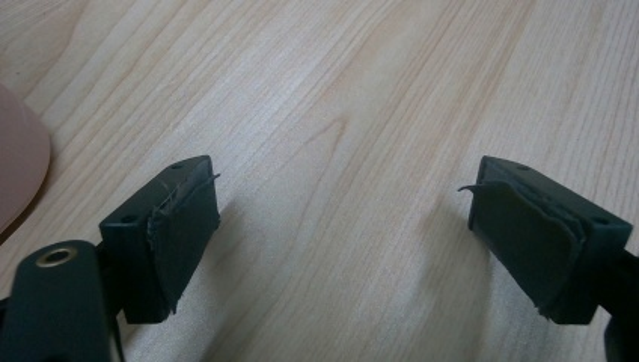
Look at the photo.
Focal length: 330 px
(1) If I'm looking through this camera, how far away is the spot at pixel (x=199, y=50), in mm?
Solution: Estimated at 133 mm.
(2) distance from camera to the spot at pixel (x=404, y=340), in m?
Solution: It's roughly 0.092 m from the lens.
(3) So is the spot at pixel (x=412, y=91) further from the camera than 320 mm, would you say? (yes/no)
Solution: no
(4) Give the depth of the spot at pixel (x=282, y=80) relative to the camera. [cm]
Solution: 12.8 cm or so.
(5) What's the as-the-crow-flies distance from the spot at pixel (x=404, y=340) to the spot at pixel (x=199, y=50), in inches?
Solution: It comes to 5.1 in.
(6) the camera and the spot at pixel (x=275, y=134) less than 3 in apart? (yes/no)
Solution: no
